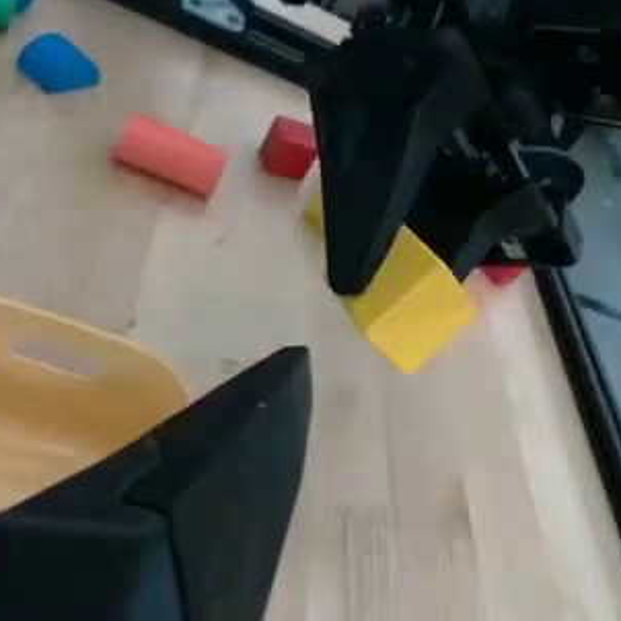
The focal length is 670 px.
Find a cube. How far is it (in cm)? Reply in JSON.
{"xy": [290, 136], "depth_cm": 45.4}
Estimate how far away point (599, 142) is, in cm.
372.6
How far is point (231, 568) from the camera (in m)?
0.073
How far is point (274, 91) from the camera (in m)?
0.545
